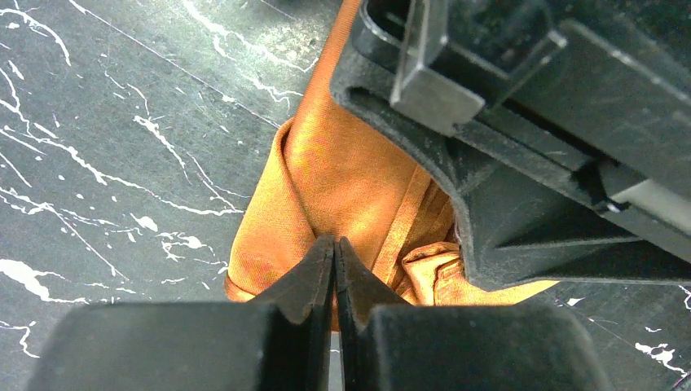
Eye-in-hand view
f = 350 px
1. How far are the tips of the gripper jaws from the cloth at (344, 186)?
Around 2.3 cm to the cloth at (344, 186).
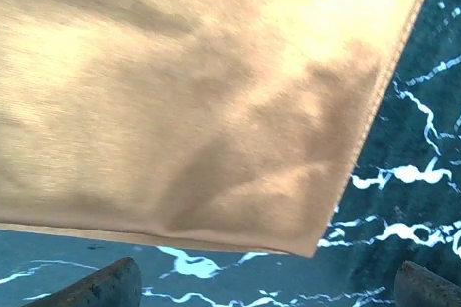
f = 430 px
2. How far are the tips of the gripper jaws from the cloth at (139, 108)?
Around 7.2 cm to the cloth at (139, 108).
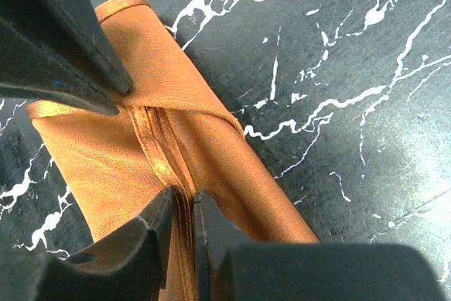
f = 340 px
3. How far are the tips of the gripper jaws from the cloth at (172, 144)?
Around 2.4 cm to the cloth at (172, 144).
